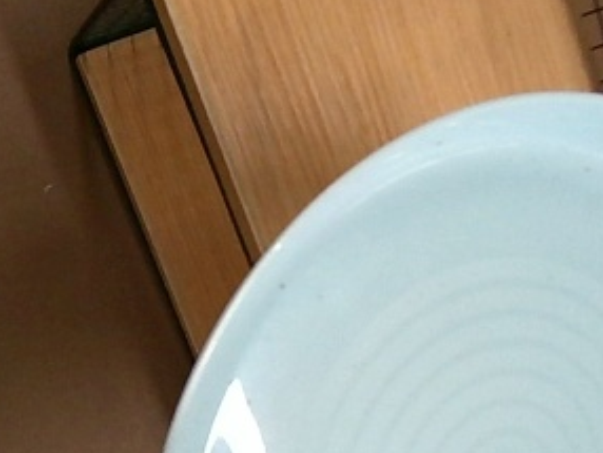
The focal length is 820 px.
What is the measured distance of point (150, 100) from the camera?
402mm

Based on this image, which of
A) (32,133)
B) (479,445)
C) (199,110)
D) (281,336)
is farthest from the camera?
(32,133)

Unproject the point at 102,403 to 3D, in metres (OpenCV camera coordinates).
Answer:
(-0.102, 0.091, 0.406)

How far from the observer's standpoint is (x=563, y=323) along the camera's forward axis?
185mm

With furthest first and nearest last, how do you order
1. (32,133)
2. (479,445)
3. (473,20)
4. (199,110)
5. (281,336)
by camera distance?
(32,133) → (473,20) → (199,110) → (479,445) → (281,336)

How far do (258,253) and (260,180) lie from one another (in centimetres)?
2.5

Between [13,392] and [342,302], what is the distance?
279 mm

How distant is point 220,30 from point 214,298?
0.17 meters

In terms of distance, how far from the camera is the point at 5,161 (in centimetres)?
38.9

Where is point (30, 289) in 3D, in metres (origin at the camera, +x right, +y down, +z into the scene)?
(-0.135, 0.031, 0.393)

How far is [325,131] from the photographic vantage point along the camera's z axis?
283 millimetres

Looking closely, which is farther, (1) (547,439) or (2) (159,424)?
(2) (159,424)

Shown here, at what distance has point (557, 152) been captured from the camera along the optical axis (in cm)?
17.4

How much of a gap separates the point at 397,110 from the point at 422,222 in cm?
13.5

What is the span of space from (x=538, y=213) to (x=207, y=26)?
136 mm

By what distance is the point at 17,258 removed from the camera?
0.39m

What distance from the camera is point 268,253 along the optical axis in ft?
0.49

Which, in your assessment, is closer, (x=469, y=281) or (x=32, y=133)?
(x=469, y=281)

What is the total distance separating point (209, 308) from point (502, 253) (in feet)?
0.83

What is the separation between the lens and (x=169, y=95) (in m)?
0.41

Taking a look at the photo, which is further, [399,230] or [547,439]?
[547,439]

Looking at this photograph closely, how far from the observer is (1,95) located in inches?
15.29

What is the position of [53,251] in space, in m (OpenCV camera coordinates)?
(-0.124, 0.013, 0.398)
